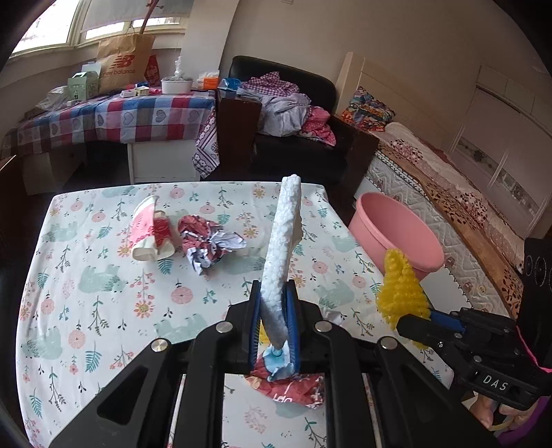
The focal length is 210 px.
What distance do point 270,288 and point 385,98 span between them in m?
2.016

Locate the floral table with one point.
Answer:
(86, 303)

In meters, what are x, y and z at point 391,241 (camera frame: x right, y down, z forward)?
(0.292, 0.017, 0.475)

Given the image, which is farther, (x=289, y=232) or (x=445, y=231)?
(x=445, y=231)

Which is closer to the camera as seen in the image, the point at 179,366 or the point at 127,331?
the point at 179,366

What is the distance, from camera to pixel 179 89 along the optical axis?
2.563ft

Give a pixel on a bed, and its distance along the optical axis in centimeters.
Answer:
(448,193), 87.8 centimeters

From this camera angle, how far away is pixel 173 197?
0.296 metres

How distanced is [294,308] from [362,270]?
237 millimetres

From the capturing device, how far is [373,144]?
3.481ft

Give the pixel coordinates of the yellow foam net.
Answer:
(400,289)

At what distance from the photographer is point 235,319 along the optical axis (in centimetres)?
8.6

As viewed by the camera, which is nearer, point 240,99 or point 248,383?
point 248,383

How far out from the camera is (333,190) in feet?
4.012

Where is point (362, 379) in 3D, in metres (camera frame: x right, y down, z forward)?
(0.027, 0.044, 0.050)

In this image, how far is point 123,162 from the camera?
109.7cm

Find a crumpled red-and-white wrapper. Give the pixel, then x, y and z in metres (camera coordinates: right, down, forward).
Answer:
[207, 241], at (-0.076, 0.009, 0.232)

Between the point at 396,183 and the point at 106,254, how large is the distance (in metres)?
1.231

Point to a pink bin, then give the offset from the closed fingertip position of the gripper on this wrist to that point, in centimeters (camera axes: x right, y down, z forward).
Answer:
(397, 234), offset (30.1, -3.3, 33.1)

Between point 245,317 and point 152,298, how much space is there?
153mm

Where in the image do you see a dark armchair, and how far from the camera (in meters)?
(299, 156), 1.002 meters

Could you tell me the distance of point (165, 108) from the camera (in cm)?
68.1

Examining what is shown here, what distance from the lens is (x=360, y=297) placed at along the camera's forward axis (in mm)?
259
